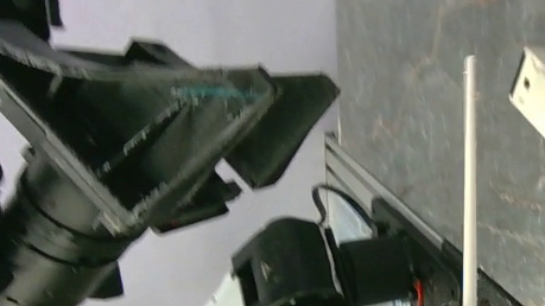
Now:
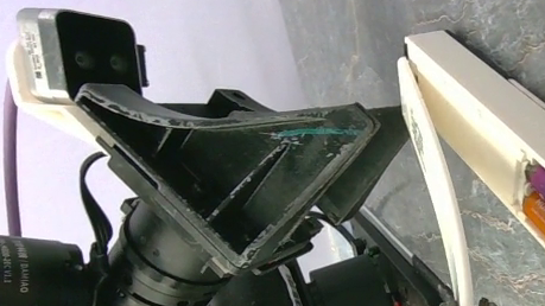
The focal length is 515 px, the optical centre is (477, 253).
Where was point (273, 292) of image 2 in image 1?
[315, 251]
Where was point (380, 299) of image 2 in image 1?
[404, 276]
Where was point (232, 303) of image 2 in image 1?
[276, 253]
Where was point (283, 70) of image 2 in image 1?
[320, 58]
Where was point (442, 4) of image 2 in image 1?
out of view
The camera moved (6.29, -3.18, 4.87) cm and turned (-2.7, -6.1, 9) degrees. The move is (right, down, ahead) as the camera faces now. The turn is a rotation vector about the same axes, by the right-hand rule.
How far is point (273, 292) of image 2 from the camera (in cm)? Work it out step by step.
Same point in image 1: (315, 251)
Lens distortion: small
Without the rotation = (315, 251) rotated by (2.7, 6.1, -9) degrees = (373, 248)
Shift in x = 373 - 273 = 100 px
Pixels from centre = 373 - 477 = -104 px
Depth = (focal length * move right - pixels from centre * move ahead) / shift = (515 * 6.29 - (-104) * 4.87) / 100 = (3239.35 - (-506.48)) / 100 = 3745.83 / 100 = 37.5 cm
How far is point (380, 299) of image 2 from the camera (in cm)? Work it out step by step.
Same point in image 1: (404, 276)
Lens distortion: small
Without the rotation = (404, 276) rotated by (2.7, 6.1, -9) degrees = (462, 258)
Shift in x = 462 - 380 = 82 px
Pixels from centre = 462 - 477 = -15 px
Depth = (focal length * move right - pixels from centre * move ahead) / shift = (515 * 6.29 - (-15) * 4.87) / 82 = (3239.35 - (-73.05)) / 82 = 3312.4 / 82 = 40.4 cm
